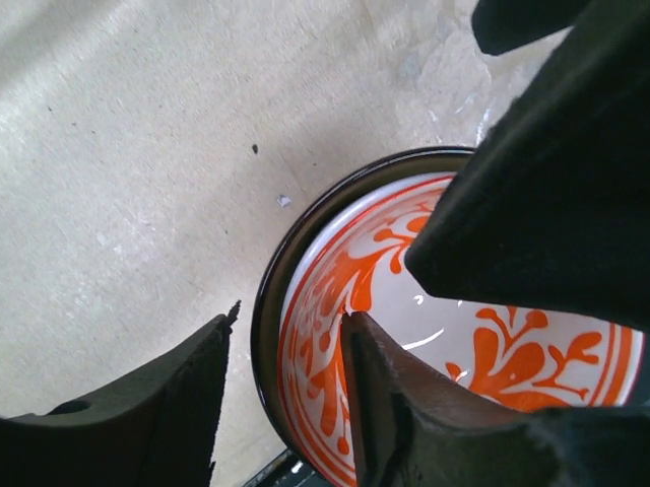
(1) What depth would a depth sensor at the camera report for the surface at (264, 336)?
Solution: The surface at (264, 336) sits about 13.3 cm away.
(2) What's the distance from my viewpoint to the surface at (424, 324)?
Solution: The depth is 17.1 cm.
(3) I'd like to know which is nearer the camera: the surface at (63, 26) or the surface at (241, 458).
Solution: The surface at (63, 26) is closer to the camera.
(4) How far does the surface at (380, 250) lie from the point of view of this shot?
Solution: It's about 14.6 cm away.
